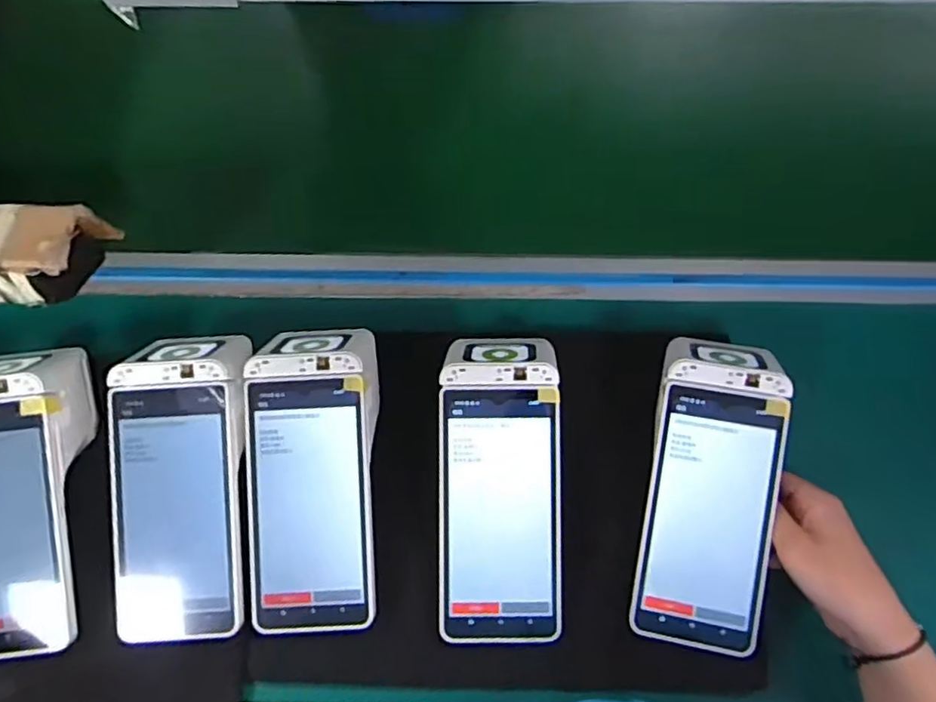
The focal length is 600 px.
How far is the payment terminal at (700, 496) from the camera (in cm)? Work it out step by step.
Opposite edges: (733, 344), (688, 647)
Physical span ≈ 20.9 cm
Span in pixels = √((733 - 688)² + (647 - 344)²) = 306 px
Distance = focal length × physical span / span in pixels = 600 × 20.9 / 306 = 41.0 cm
